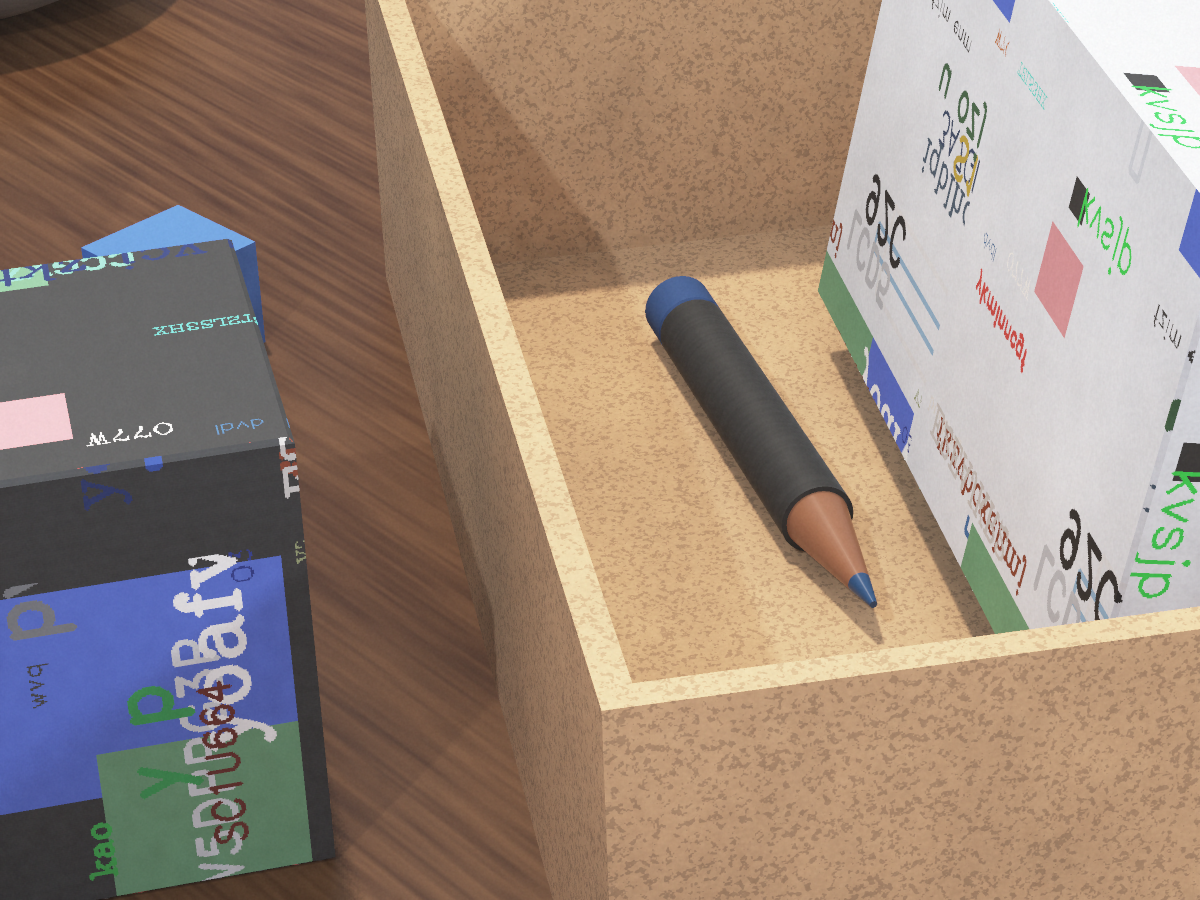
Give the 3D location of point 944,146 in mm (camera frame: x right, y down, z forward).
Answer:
(60, -53, 538)

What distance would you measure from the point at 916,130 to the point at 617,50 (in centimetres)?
9.3

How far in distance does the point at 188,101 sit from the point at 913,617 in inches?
10.62

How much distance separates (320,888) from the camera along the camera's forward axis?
0.48 m

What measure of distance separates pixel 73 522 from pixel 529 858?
3.68 inches

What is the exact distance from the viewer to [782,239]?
2.132ft

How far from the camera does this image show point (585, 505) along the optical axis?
56.4 cm

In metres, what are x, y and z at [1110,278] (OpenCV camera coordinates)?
(0.077, -0.026, 0.464)

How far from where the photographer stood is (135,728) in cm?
46.2

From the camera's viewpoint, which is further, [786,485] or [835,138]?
[835,138]

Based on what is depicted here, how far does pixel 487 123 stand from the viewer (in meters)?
0.63

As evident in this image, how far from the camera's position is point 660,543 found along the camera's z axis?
1.812 feet

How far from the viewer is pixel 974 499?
51.5cm

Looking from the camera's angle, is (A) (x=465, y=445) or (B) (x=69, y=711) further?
(A) (x=465, y=445)

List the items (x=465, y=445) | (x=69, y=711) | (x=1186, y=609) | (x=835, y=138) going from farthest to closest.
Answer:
(x=835, y=138)
(x=465, y=445)
(x=69, y=711)
(x=1186, y=609)

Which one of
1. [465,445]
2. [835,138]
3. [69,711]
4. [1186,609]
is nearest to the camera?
[1186,609]

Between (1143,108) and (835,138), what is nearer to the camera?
(1143,108)

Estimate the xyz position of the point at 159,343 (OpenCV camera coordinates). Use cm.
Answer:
(-6.7, -1.6, 46.8)

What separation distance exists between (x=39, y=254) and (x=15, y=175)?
0.04 meters

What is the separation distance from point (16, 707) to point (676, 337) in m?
0.18

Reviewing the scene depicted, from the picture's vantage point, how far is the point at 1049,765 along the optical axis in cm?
40.8

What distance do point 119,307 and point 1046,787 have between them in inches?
6.48

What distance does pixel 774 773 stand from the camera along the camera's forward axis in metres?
0.40
